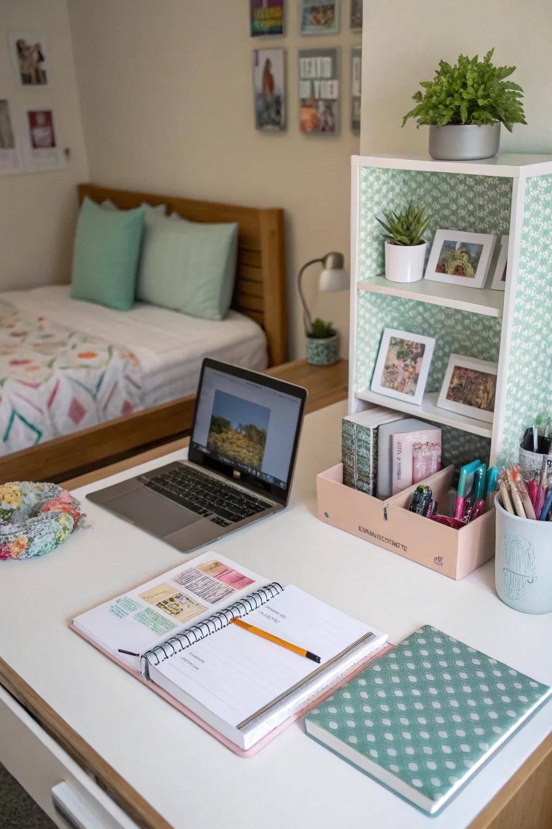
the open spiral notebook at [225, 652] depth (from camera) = 1.21 m
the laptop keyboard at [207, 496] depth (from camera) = 1.52 m
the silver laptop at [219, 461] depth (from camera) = 1.57 m
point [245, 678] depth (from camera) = 1.18 m
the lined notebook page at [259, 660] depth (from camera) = 1.20 m
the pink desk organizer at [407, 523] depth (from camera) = 1.35 m
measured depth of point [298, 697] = 1.15 m
